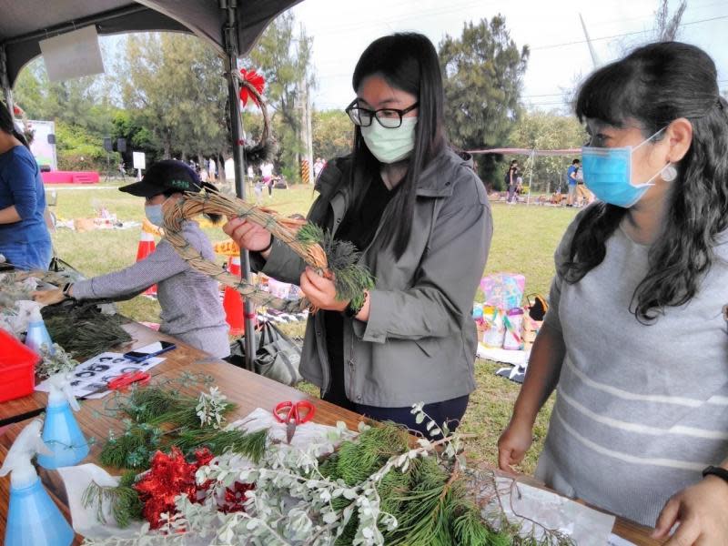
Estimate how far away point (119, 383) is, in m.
1.60
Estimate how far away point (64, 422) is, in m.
1.10
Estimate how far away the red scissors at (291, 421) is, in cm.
131.3
